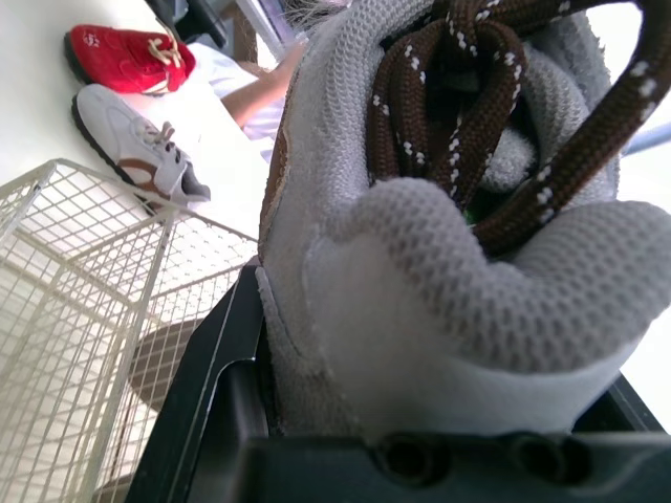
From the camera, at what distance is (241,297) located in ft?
0.24

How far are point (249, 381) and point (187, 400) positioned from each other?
0.033 ft

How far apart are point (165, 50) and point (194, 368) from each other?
50.7 cm

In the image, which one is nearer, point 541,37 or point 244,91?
point 541,37

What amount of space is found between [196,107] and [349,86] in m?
0.62

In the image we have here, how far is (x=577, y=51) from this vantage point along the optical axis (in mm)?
72

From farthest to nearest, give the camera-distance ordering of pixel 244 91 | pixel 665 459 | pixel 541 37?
pixel 244 91, pixel 541 37, pixel 665 459

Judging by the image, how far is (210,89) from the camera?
68.4cm

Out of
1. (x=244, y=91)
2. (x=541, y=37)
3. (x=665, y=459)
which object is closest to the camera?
(x=665, y=459)

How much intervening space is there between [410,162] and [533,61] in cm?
3.0

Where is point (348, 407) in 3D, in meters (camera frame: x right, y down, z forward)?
(0.002, 0.024, 0.061)

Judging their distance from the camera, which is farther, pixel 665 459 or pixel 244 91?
pixel 244 91

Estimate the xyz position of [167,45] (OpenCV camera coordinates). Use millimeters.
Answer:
(-199, -239, 475)

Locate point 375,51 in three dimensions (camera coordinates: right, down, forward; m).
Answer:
(0.007, -0.036, 0.074)

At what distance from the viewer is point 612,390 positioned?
66 millimetres

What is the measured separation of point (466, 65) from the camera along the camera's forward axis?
0.07m

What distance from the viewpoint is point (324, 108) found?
0.07 meters

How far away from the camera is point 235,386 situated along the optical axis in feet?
0.21

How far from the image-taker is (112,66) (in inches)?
16.17

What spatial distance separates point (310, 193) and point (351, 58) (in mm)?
25

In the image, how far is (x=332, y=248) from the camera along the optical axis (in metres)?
0.06

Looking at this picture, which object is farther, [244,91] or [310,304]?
[244,91]
